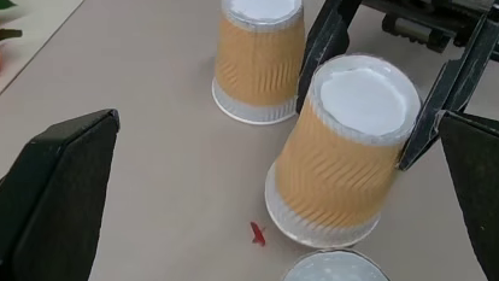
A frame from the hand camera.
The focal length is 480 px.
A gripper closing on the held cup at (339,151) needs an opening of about 5 cm.
